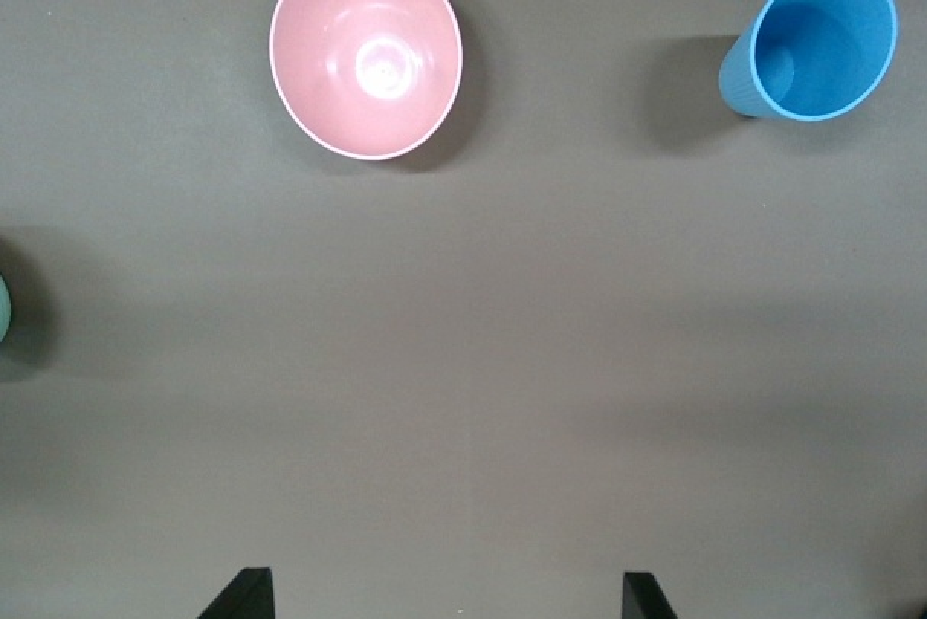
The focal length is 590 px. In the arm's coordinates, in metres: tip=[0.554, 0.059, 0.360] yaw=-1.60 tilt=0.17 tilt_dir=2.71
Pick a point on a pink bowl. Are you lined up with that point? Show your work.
Pink bowl: pixel (364, 69)
Spot straight below the gripper: (504, 323)
Gap right in the image ~ -0.107 m
Gap up in the image ~ 0.201 m
Image right, in the arm's axes = (cos(yaw), sin(yaw)) = (cos(-1.60), sin(-1.60)) = (-0.029, -1.000)
Image up, in the arm's axes = (-sin(yaw), cos(yaw)) = (1.000, -0.029)
Move = gap right * image right + gap up * image up = -0.107 * (-0.029, -1.000) + 0.201 * (1.000, -0.029) = (0.204, 0.101) m
Target = tip + move = (0.554, 0.059) + (0.204, 0.101) = (0.758, 0.160) m
Length of the move = sqrt(0.204**2 + 0.101**2) = 0.228 m
Lined up (within 0.02 m)? 0.228 >= 0.02, so no
